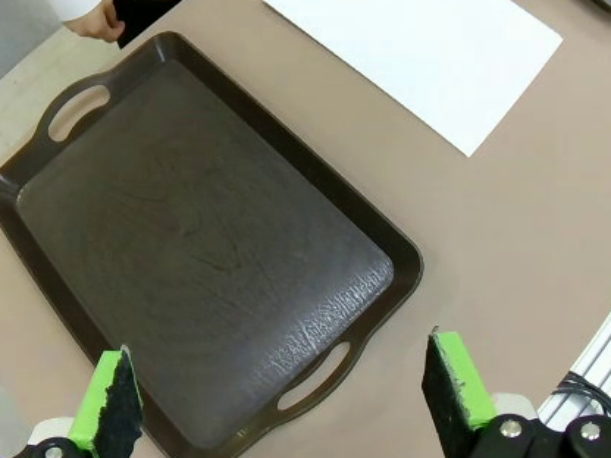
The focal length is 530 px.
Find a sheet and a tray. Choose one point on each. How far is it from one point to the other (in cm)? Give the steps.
Sheet: pixel (425, 30), depth ~ 57.0 cm
Tray: pixel (184, 232), depth ~ 52.0 cm
Difference across the image ~ 34.8 cm
Depth difference = 57.0 - 52.0 = 5.0 cm
Distance = sqrt(difference across the image**2 + depth difference**2) = sqrt(34.8**2 + 5.0**2) = 35.2 cm
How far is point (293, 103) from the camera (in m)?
0.559
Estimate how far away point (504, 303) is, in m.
0.454
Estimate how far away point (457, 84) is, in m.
0.540
